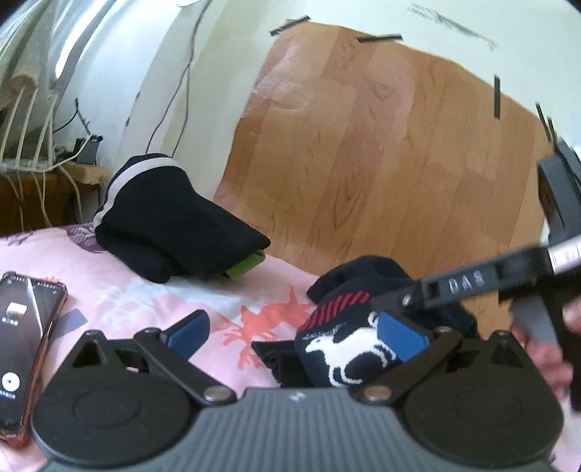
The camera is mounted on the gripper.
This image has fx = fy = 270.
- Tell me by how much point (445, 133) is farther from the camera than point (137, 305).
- 25.7 centimeters
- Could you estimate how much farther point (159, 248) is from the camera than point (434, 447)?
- 22.8 centimeters
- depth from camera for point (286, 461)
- 3.9 centimeters
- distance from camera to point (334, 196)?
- 52.7 centimeters
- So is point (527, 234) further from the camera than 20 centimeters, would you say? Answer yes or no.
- yes
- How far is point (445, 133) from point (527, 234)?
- 30.4 centimeters
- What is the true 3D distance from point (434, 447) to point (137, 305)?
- 24.0 centimeters
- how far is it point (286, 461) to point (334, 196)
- 51.5 centimeters
